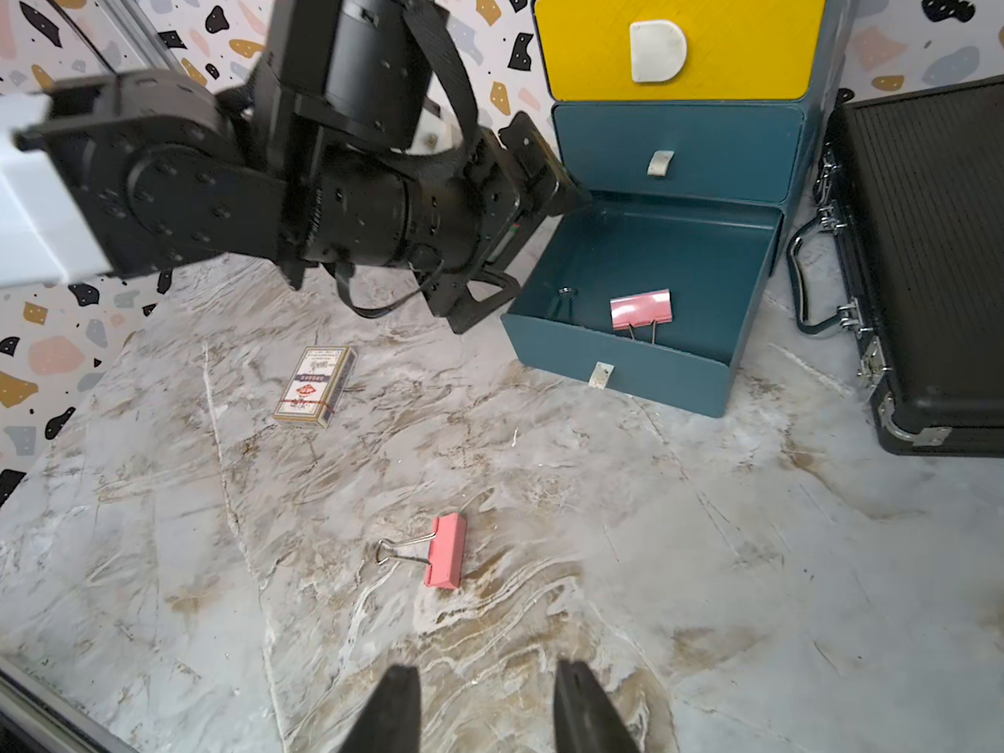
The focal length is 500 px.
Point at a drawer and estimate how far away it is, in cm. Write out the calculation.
Location: (750, 14)
Edges: (543, 59), (820, 29)
Span in pixels = √((820 - 543)² + (59 - 29)²) = 279 px
True span ≈ 17.7 cm
Distance = focal length · true span / span in pixels = 500 · 17.7 / 279 = 31.7 cm
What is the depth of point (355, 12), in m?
0.202
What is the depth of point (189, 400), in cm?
59.9
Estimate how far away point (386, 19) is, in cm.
20.4
